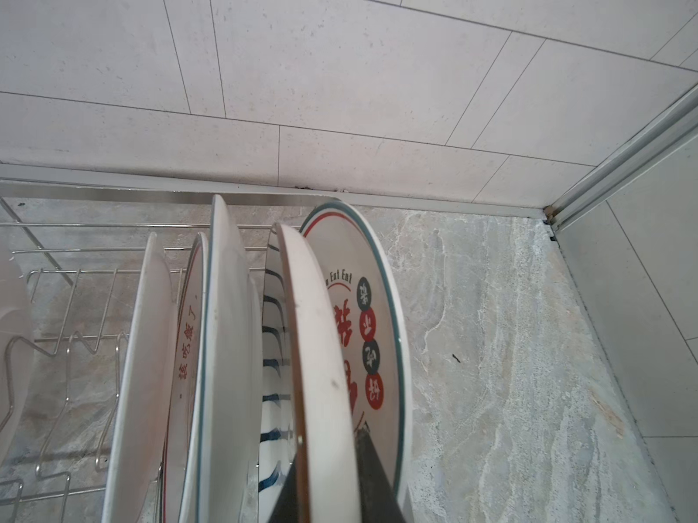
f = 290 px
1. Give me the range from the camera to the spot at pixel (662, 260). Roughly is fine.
41 cm
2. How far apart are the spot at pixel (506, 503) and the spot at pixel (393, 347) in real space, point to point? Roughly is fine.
29 cm
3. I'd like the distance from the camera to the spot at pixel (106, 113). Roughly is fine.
31 cm
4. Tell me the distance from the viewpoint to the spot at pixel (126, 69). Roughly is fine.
28 cm
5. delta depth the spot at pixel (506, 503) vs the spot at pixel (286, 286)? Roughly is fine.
19 cm
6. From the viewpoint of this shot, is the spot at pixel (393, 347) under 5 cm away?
no
